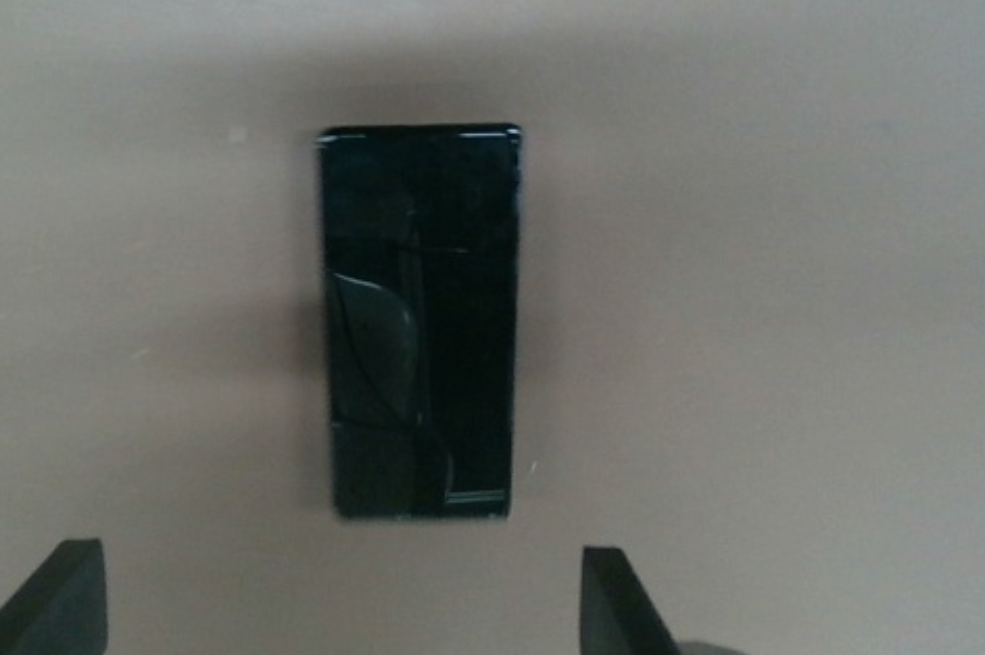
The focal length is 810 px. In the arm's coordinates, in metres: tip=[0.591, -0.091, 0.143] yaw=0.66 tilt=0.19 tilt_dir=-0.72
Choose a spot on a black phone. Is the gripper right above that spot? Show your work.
Black phone: at (420, 199)
Going straight down, the gripper lands at: (355, 321)
Gap right in the picture ≈ 0.024 m
Gap up in the picture ≈ 0.046 m
Picture right, in the arm's axes = (cos(yaw), sin(yaw)) = (cos(0.66), sin(0.66)) = (0.790, 0.613)
Picture up, in the arm's axes = (-sin(yaw), cos(yaw)) = (-0.613, 0.790)
Move = gap right × picture right + gap up × picture up = 0.024 × (0.790, 0.613) + 0.046 × (-0.613, 0.790) = (-0.009, 0.051) m
Goal = tip + move = (0.591, -0.091) + (-0.009, 0.051) = (0.582, -0.040) m
Distance to move = √((-0.009)² + 0.051²) = 0.052 m
Lined up (within 0.02 m)? 0.052 ≥ 0.02, so no
